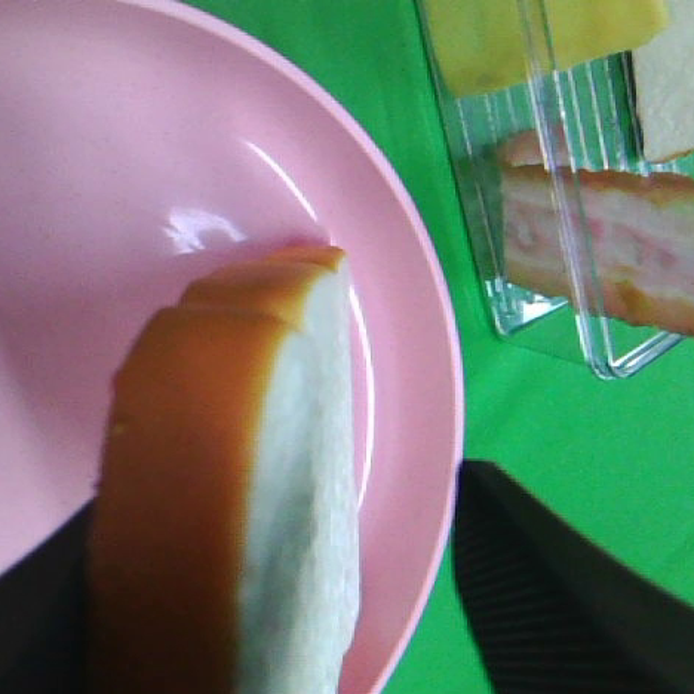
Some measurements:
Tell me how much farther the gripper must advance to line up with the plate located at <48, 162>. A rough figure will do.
7 cm more.

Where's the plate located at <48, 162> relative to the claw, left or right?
That's left.

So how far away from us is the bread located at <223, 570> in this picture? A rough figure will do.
That's 7 cm.

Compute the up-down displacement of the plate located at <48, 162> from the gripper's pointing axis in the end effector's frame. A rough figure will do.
Roughly 5 cm up.

